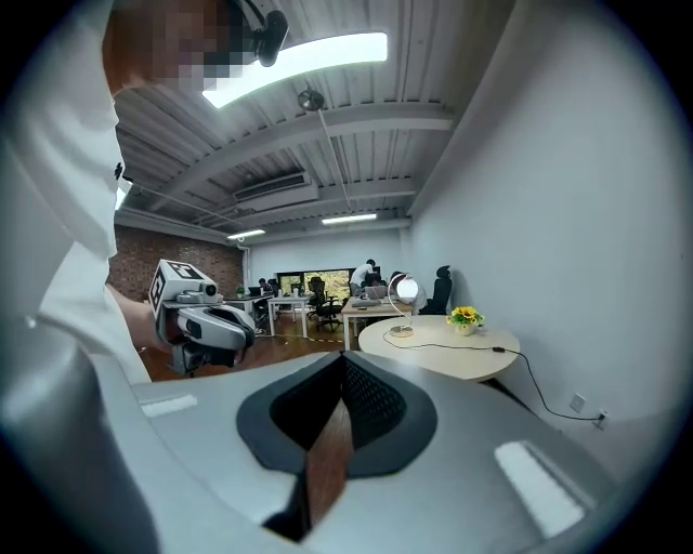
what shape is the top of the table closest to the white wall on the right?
It has a rounded, oval-looking top.

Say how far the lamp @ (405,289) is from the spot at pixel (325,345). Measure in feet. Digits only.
5.5

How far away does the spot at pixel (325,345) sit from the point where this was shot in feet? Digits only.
7.1

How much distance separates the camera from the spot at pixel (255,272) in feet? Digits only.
12.4

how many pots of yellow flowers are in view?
just one

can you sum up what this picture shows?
A fisheye view from a gripper in an office, with a person in white at the left holding another gripper device, and tables, chairs and people working in the background.

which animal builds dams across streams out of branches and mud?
the beaver

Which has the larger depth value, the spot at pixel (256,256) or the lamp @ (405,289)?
spot at pixel (256,256)

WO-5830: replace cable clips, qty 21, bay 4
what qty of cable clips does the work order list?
The work order lists 21 cable clips.

